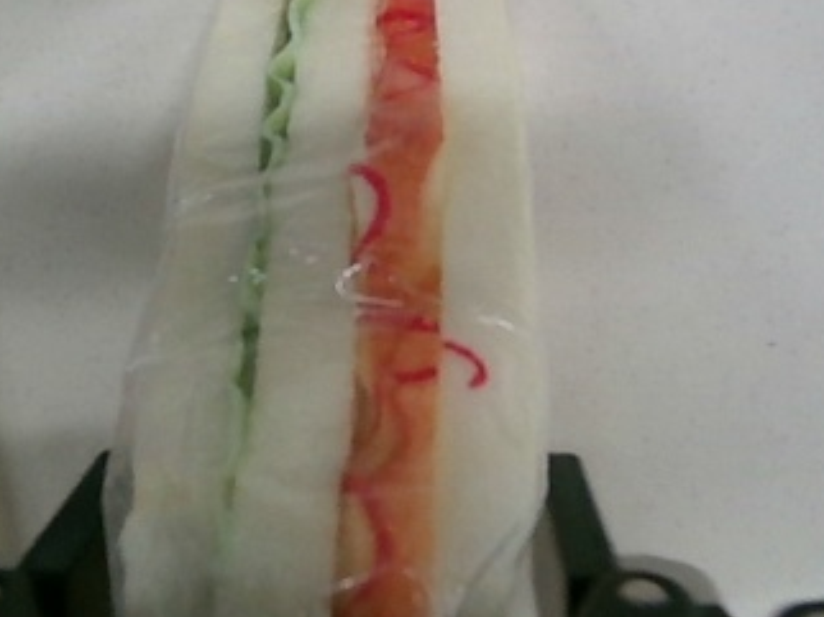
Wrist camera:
gripper-frame vertical shift to the sandwich ... up: 0.030 meters
